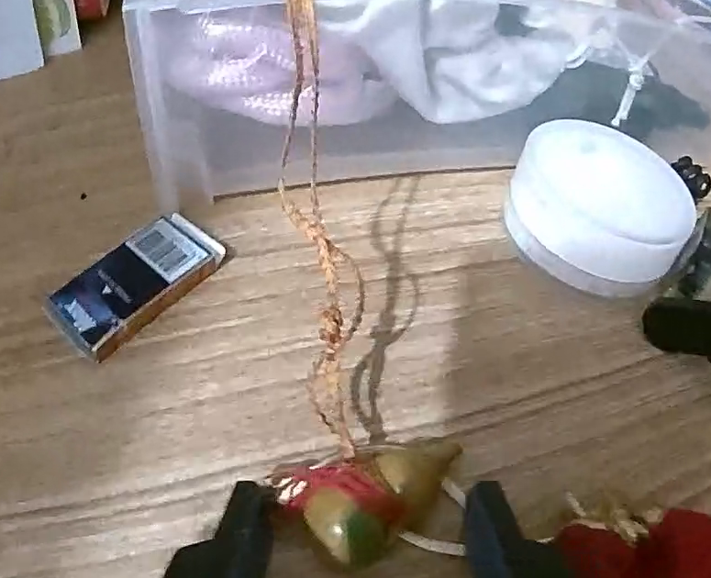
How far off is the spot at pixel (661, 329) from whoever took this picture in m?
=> 0.155
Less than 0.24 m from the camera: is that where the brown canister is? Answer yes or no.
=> not in view
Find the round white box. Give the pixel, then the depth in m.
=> (594, 211), 0.157 m
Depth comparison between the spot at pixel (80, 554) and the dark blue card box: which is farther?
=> dark blue card box
